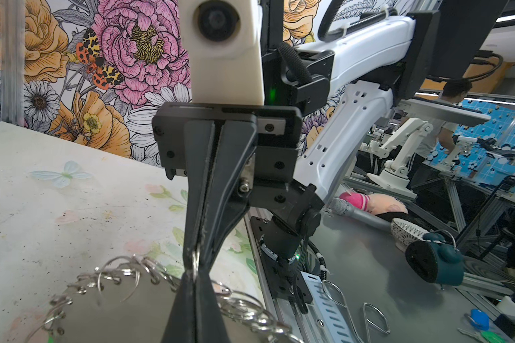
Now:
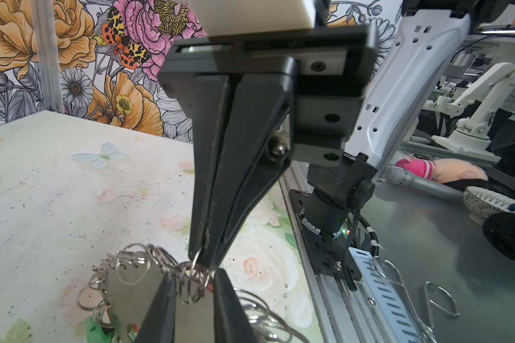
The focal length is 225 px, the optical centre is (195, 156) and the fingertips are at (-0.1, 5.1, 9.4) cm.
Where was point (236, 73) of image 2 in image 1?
[220, 119]
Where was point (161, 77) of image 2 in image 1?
[156, 120]
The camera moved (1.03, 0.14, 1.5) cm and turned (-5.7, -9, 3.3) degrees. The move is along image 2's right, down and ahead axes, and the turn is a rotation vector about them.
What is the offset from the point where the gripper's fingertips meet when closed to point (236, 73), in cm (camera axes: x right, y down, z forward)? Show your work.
In image 1: (220, 119)
Lens distortion: small, but non-square pixels can throw off triangulation
Estimated depth ≈ 10.0 cm
Right of the camera ≈ 1.8 cm
Down from the camera ≈ -3.4 cm
Offset = (right, down, depth) − fingertips = (1.8, -3.4, 10.0) − (-0.1, 5.1, 9.4) = (1.9, -8.5, 0.6) cm
Would the fingertips close on that exact spot? no
